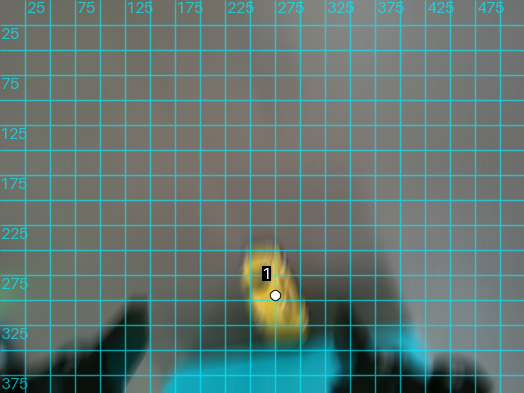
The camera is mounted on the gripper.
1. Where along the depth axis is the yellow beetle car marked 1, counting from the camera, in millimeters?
From the lens, the yellow beetle car marked 1 is about 318 mm away.
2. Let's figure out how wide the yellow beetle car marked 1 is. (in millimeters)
A gripper closing on the yellow beetle car marked 1 needs an opening of about 49 mm.
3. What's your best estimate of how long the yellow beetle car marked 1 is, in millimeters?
Taking its longest dimension, the yellow beetle car marked 1 measures about 105 mm.
